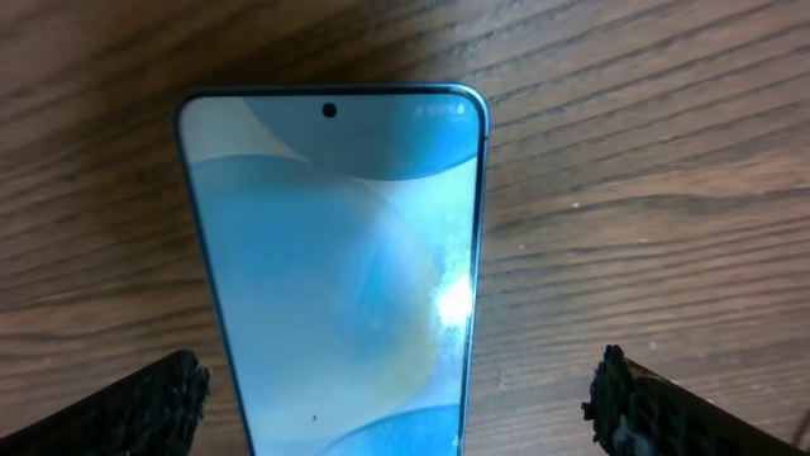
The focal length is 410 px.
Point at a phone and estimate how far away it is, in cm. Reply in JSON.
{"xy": [336, 170], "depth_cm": 9.9}
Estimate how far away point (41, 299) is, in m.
0.123
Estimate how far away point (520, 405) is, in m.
0.151
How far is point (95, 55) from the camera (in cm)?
9.6
